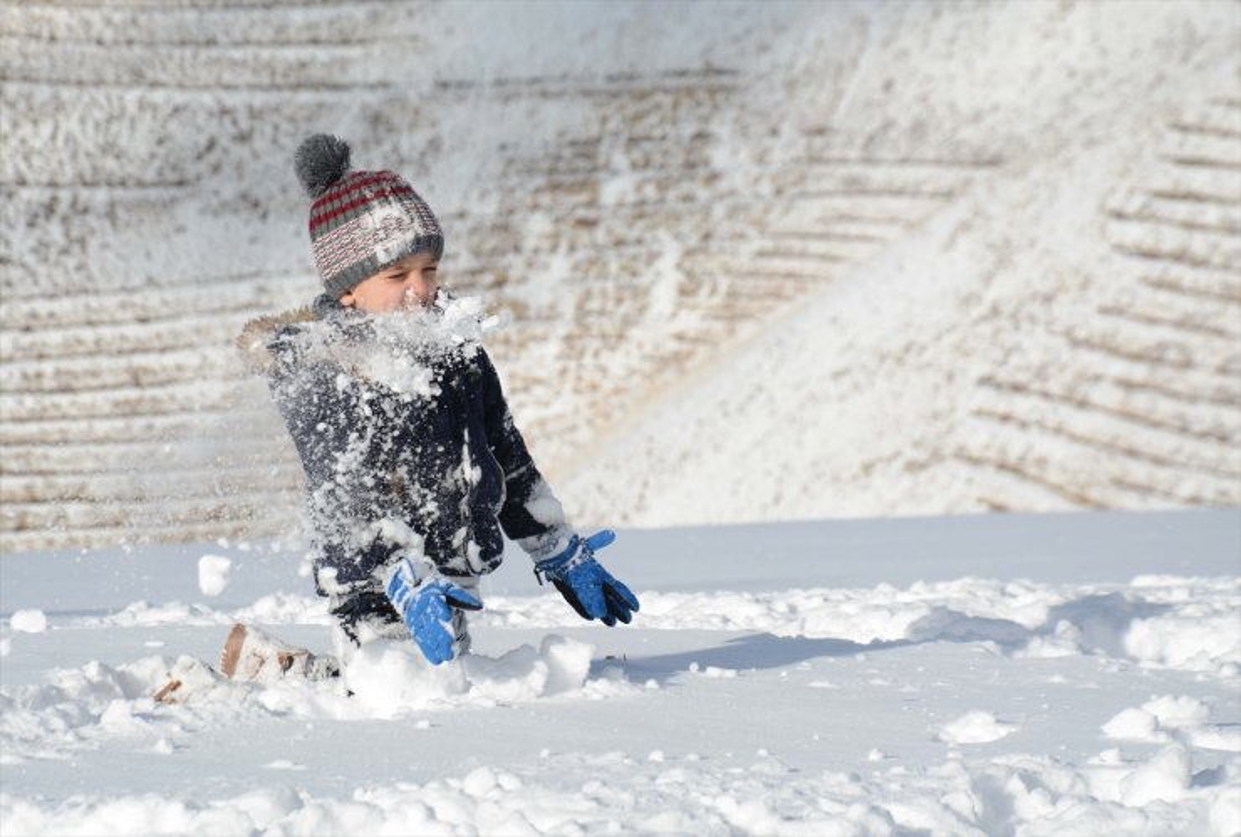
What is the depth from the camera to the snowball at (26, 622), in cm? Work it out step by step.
Edge pixels: (9, 622), (48, 622)
Physical size across the line of sight ~ 8.7 cm
Size in pixels = 48 - 9 = 39 px
Focal length ~ 3270 px
Depth = focal length * physical size / size in pixels = 3270 * 8.7 / 39 = 729.5 cm
